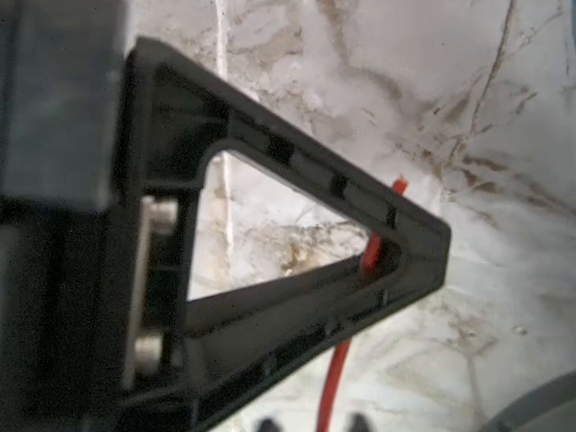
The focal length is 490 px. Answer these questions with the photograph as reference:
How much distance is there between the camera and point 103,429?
0.248 feet

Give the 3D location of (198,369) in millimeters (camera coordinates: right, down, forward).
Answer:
(-15, 25, 92)

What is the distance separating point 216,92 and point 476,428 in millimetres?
153

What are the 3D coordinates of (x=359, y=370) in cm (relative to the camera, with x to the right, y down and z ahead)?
(2.8, 5.4, 19.6)

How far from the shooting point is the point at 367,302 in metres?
0.109

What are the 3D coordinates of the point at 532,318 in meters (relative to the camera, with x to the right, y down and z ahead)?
(0.086, 0.033, 0.174)

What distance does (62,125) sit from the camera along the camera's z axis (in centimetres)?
4.7

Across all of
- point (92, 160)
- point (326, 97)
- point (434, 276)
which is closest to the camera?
point (92, 160)

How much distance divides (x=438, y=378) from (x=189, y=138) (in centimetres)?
14.4

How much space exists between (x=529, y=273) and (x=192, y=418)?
13.7 cm

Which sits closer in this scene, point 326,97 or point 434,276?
point 434,276

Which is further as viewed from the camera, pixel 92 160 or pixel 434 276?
pixel 434 276

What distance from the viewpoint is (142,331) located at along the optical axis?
3.26 inches

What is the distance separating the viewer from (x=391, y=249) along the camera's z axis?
0.362 feet

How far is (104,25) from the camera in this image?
0.047m

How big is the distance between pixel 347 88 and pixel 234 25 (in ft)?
0.252

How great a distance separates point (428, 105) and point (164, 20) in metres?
0.161

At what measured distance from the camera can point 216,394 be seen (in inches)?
3.57

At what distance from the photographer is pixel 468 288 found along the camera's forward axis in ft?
0.605

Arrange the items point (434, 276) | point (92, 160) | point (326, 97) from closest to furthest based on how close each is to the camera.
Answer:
point (92, 160) < point (434, 276) < point (326, 97)

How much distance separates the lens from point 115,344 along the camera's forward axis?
7.3cm

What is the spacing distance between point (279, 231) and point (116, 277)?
0.496 feet

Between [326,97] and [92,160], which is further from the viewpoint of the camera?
[326,97]
